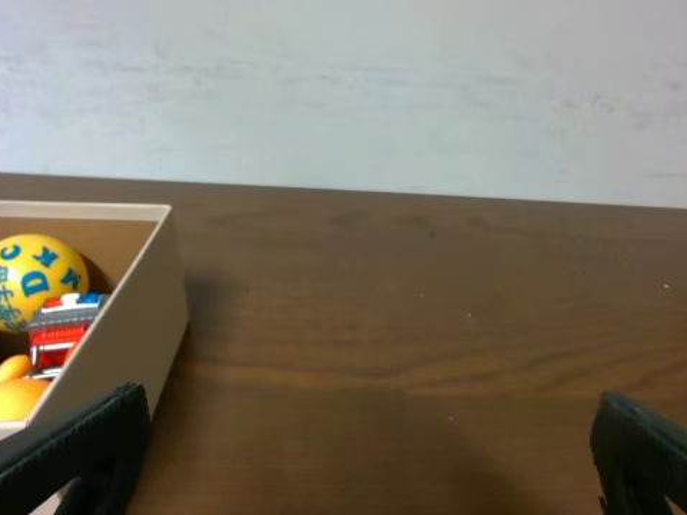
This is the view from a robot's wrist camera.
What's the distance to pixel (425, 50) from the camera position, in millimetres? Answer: In camera coordinates, pixel (425, 50) has a depth of 511 mm.
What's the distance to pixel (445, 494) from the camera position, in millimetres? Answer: In camera coordinates, pixel (445, 494) has a depth of 258 mm.
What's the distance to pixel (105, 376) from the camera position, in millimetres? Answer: In camera coordinates, pixel (105, 376) has a depth of 227 mm.
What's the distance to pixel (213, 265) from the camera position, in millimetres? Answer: In camera coordinates, pixel (213, 265) has a depth of 447 mm.
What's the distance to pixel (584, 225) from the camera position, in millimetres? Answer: In camera coordinates, pixel (584, 225) has a depth of 556 mm.
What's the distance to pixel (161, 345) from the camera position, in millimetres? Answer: In camera coordinates, pixel (161, 345) has a depth of 306 mm.
